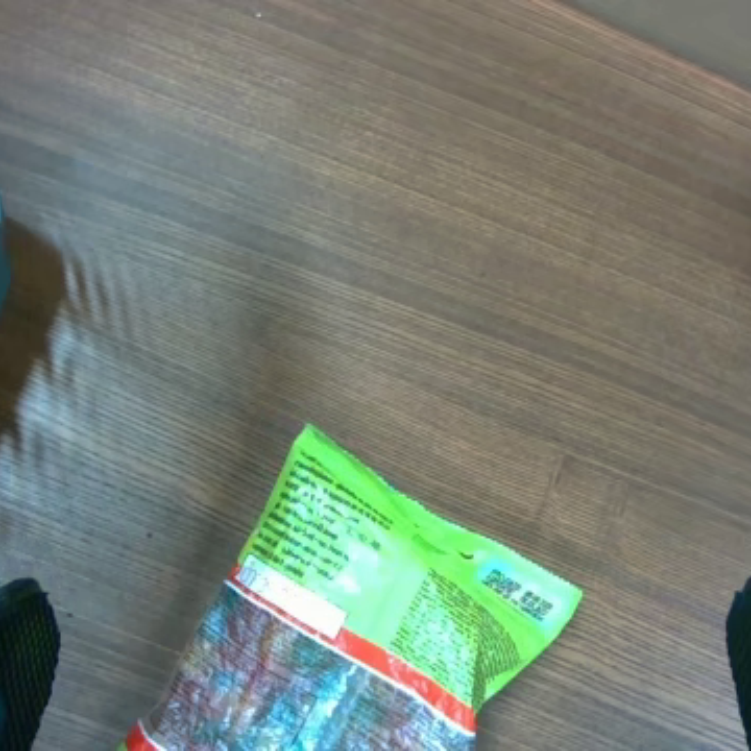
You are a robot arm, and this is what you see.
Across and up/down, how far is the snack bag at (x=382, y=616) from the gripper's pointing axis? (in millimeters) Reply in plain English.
The in-plane displacement from the gripper axis to the snack bag at (x=382, y=616) amounts to 4 millimeters left and 132 millimeters down.

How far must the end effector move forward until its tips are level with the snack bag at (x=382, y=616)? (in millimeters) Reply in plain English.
Only counting the approach direction, the snack bag at (x=382, y=616) is forward of the fingertip plane by 130 millimeters.

